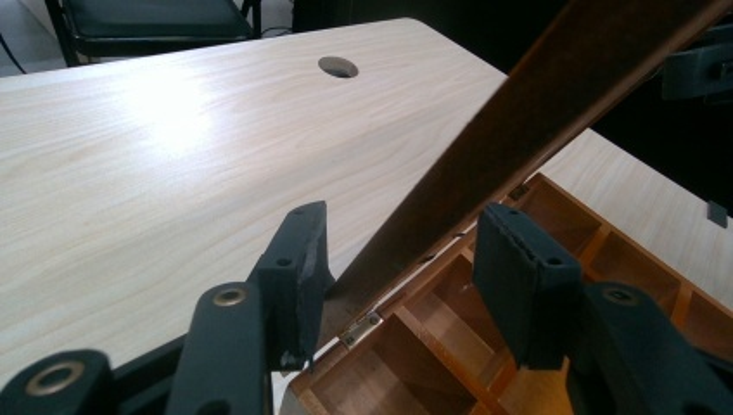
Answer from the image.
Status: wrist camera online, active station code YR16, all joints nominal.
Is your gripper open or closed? Open
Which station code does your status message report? The status message reports station code YR16.
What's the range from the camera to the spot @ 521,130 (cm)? 4.7 cm.
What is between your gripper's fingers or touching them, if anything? The box's raised brown wooden lid
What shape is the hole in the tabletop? The hole in the tabletop is round.
